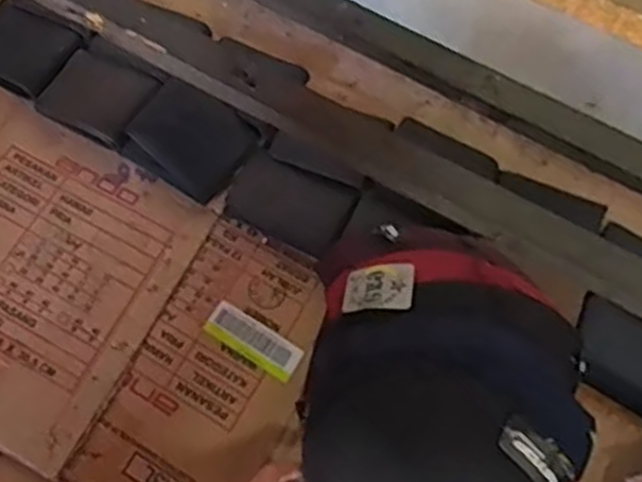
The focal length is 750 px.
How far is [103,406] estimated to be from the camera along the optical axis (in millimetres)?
651

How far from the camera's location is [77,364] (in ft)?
2.165

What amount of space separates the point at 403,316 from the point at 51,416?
0.311 metres

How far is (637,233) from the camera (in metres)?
0.853

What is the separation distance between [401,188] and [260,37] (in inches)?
14.85

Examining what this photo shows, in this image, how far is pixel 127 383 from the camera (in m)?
0.665

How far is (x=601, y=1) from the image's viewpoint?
0.373m

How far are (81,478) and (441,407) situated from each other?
1.009 feet

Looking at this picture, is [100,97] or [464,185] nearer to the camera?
[464,185]

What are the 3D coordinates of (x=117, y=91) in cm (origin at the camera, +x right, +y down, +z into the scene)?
(-21.1, -15.5, 75.8)

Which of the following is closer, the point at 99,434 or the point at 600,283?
the point at 600,283

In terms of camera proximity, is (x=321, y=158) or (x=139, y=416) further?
(x=321, y=158)

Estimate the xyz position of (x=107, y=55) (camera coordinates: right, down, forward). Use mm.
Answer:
(-231, -202, 788)

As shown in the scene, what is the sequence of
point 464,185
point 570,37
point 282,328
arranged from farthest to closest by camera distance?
point 570,37
point 282,328
point 464,185

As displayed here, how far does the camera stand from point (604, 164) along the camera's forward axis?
61.4 centimetres

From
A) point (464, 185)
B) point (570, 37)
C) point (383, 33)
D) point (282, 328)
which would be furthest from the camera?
point (570, 37)

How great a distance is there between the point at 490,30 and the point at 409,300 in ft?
1.209

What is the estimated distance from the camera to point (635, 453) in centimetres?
73.7

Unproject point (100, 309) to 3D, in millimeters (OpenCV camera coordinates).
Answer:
(-206, 65, 685)

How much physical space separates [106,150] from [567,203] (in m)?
0.468

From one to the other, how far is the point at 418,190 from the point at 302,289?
0.222 m

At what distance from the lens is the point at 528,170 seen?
34.11 inches

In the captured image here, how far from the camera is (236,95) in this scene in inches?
21.90
